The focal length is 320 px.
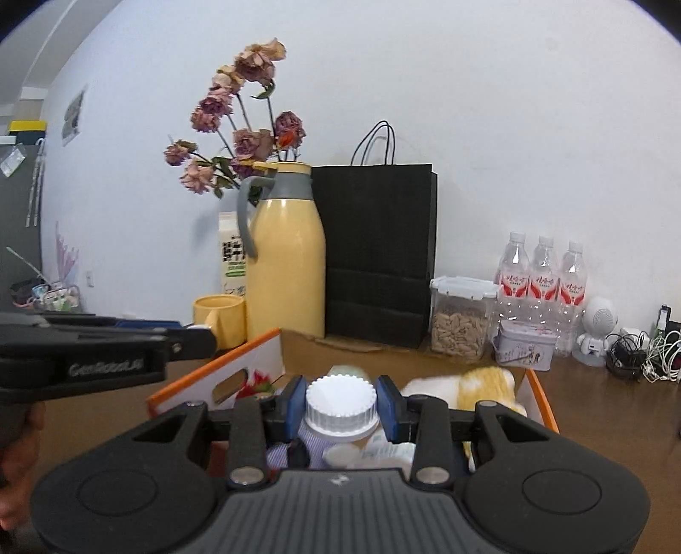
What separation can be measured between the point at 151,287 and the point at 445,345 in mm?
1014

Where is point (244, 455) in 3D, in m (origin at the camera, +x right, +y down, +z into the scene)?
(-0.022, 0.033, 0.063)

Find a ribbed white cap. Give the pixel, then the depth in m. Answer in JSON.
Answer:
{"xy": [339, 404], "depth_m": 0.123}

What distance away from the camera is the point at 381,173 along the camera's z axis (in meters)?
0.522

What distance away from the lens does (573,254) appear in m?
0.481

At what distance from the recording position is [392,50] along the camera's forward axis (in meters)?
0.529

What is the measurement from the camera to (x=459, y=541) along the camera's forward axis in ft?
0.123

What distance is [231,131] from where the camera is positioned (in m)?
0.732

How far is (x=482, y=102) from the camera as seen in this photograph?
0.497 m

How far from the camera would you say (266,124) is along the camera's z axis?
692 millimetres

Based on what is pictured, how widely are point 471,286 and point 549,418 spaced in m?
0.320

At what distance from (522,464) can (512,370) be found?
12.27 inches

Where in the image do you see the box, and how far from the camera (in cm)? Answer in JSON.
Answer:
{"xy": [238, 355], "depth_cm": 33.8}

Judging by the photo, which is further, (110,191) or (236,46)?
(110,191)

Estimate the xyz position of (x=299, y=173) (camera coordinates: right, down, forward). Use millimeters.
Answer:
(-67, -216, 473)

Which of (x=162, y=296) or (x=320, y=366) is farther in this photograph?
(x=162, y=296)

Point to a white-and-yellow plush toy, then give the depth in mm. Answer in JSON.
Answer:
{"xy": [473, 386], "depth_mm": 257}

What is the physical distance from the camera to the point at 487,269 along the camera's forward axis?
1.919ft

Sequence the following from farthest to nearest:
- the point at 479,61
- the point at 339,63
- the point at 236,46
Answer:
1. the point at 236,46
2. the point at 339,63
3. the point at 479,61

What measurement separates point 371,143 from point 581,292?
52.2 cm

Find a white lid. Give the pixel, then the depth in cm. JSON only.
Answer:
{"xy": [341, 456], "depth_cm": 23.4}
